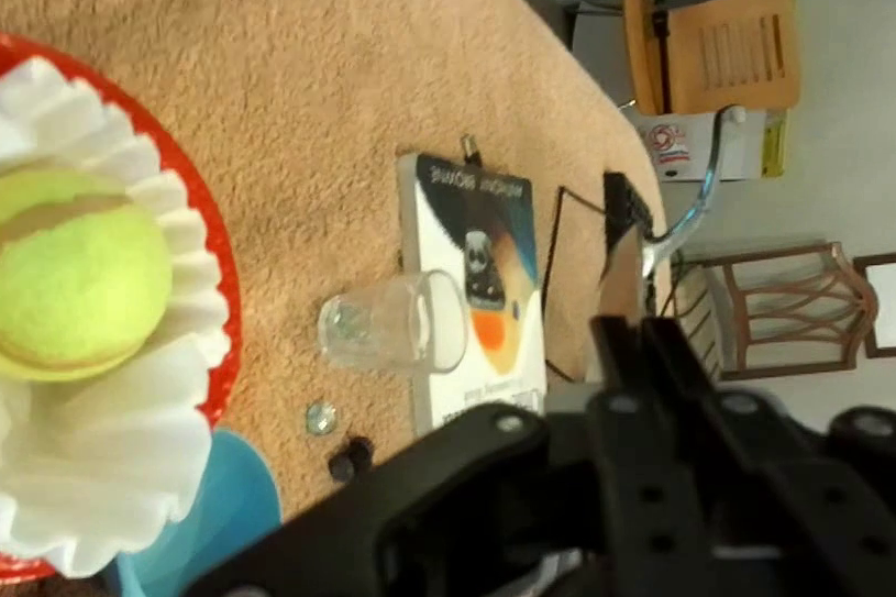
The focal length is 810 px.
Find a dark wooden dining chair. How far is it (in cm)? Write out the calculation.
Position in the image: (860, 308)
Opposite edges: (768, 251), (781, 376)
Apparent size = √((781 − 768)² + (376 − 251)²) = 126 px
Actual size ≈ 42.0 cm
Depth = focal length × actual size / apparent size = 810 × 42.0 / 126 = 270.0 cm
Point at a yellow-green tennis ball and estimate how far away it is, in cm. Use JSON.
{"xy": [70, 285], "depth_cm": 21.8}
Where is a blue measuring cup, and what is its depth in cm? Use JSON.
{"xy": [219, 506], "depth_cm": 31.9}
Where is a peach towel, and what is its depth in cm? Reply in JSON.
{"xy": [312, 94], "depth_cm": 41.5}
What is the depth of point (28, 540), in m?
0.180
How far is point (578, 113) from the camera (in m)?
0.766
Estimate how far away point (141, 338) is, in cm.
24.6
